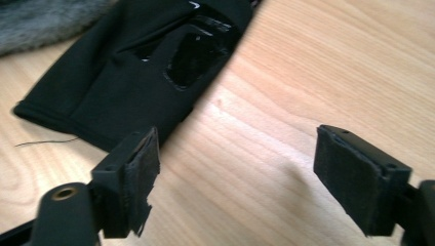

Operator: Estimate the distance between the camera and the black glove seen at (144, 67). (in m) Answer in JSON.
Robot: {"answer_m": 0.128}
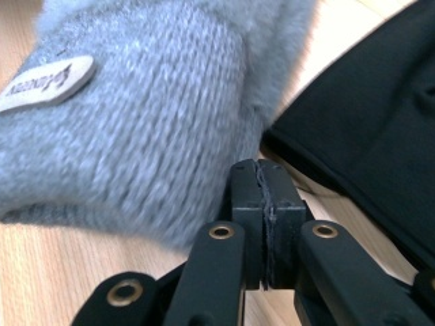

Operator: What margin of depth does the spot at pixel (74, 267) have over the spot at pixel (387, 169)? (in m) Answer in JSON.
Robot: {"answer_m": 0.024}
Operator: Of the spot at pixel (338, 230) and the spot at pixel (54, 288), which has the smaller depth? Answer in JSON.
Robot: {"answer": "spot at pixel (338, 230)"}
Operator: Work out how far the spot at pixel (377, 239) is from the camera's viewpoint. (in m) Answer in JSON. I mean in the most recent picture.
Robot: {"answer_m": 0.113}
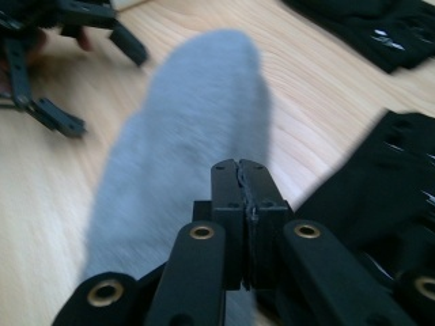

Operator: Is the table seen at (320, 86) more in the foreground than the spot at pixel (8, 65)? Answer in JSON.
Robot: {"answer": false}
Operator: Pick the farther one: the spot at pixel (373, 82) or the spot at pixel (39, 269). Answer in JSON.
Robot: {"answer": "spot at pixel (373, 82)"}
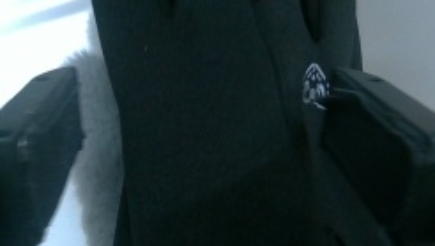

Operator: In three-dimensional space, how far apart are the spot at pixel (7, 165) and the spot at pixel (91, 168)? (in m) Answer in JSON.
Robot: {"answer_m": 0.116}
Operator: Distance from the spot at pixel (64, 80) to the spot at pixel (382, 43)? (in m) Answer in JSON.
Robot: {"answer_m": 0.200}
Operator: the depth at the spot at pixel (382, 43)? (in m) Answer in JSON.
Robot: {"answer_m": 0.236}
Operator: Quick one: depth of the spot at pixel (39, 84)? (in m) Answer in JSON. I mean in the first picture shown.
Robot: {"answer_m": 0.124}
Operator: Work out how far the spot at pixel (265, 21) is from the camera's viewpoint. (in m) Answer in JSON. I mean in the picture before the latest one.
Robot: {"answer_m": 0.314}
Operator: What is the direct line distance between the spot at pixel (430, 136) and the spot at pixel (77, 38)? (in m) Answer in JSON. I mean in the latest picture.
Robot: {"answer_m": 0.169}
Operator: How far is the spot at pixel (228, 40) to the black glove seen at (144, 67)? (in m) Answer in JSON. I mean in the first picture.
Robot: {"answer_m": 0.057}
